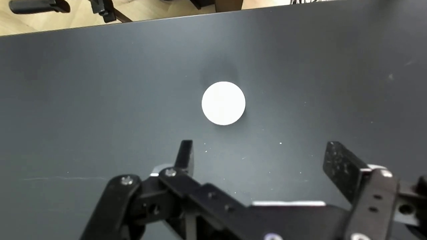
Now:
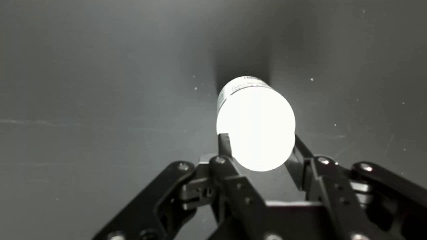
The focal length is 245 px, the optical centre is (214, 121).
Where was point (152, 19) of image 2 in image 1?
[179, 109]
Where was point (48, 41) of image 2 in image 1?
[113, 124]
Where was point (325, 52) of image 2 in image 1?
[287, 125]
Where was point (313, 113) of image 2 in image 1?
[285, 163]
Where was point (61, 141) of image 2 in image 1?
hidden
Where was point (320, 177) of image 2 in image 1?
on the gripper
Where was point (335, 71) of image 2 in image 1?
[295, 136]
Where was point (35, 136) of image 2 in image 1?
[94, 187]
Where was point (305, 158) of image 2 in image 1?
on the gripper
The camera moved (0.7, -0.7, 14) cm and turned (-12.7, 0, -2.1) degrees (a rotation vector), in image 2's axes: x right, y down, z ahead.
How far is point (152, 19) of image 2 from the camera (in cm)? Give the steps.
In image 1: (179, 109)
Lens distortion: small
Without the rotation = (179, 109) rotated by (12.7, 0, 2.1) degrees = (179, 52)
Shift in y = 52 - 19 = 33 px
Pixels from centre = 52 - 121 = -69 px
Depth = (focal length × move down - pixels from centre × move ahead) / shift = (245 × (-0.7) - (-69) × 14) / 33 = (-171.5 - (-966)) / 33 = 794.5 / 33 = 24.1 cm
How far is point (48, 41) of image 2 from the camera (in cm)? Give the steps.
In image 1: (113, 124)
Lens distortion: small
Without the rotation = (113, 124) rotated by (12.7, 0, 2.1) degrees = (112, 65)
Shift in x = 112 - 48 = 64 px
Pixels from centre = 112 - 214 = -102 px
Depth = (focal length × move right - pixels from centre × move ahead) / shift = (245 × 0.7 - (-102) × 14) / 64 = (171.5 - (-1428)) / 64 = 1599.5 / 64 = 25.0 cm
